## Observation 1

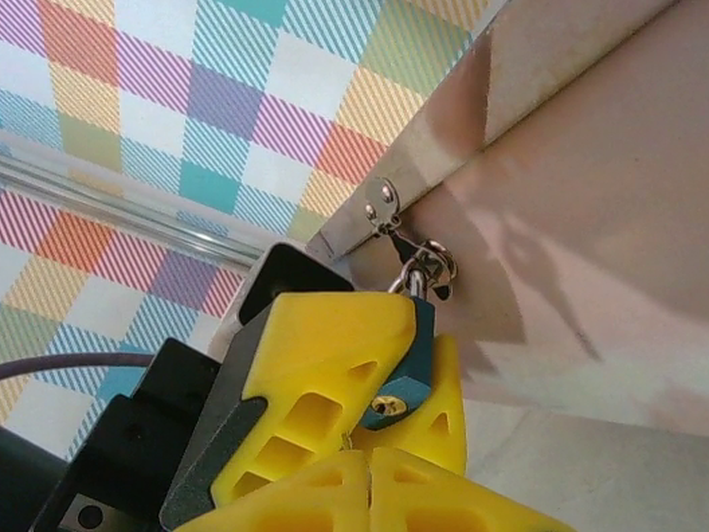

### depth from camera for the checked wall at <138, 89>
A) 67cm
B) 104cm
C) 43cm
A

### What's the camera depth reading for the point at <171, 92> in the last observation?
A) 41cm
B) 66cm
B

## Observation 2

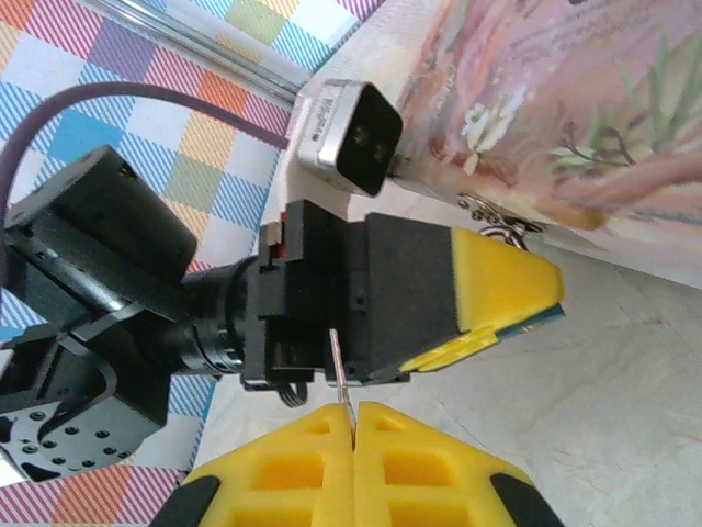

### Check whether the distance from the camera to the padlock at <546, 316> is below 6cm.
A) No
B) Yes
A

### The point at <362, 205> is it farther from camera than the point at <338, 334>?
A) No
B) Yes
B

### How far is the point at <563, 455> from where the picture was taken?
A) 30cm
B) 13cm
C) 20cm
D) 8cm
C

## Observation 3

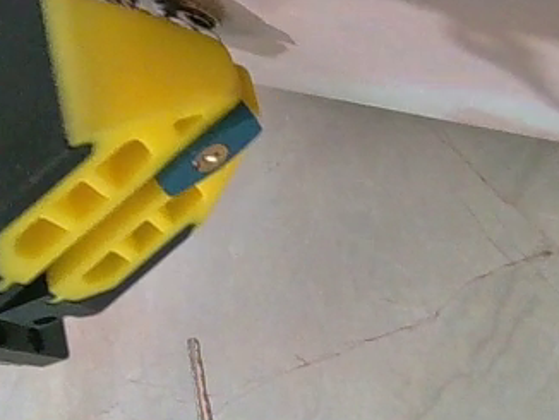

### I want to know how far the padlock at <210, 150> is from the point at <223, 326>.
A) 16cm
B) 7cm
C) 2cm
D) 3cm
A

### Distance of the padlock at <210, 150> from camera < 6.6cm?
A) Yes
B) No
B

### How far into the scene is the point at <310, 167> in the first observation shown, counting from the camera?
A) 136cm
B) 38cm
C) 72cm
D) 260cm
C

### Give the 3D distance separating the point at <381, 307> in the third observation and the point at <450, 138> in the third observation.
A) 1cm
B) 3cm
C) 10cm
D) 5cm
D

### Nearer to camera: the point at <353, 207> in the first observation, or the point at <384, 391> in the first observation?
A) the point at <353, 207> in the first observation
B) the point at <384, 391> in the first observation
B

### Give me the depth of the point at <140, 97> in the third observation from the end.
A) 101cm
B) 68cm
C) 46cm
B

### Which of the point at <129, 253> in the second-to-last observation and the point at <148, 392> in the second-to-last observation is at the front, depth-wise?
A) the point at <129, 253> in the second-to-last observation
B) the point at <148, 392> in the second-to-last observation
A

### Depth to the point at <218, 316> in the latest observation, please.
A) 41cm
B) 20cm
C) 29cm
C

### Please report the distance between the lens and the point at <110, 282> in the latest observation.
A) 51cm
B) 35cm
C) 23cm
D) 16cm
D

